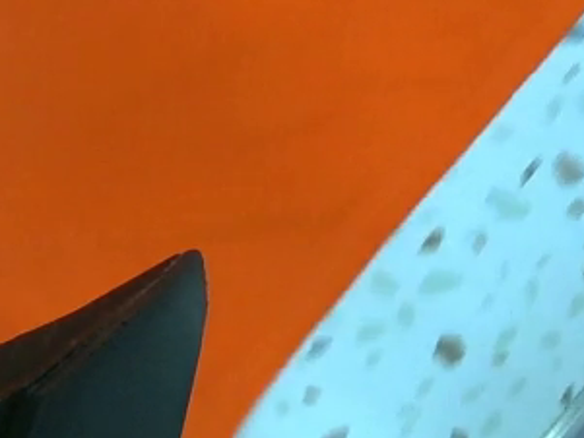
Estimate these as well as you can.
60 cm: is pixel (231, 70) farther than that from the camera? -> No.
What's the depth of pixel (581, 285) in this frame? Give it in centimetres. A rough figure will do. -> 40
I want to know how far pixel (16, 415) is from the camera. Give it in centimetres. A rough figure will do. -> 8
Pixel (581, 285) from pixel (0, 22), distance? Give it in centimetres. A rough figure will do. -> 31
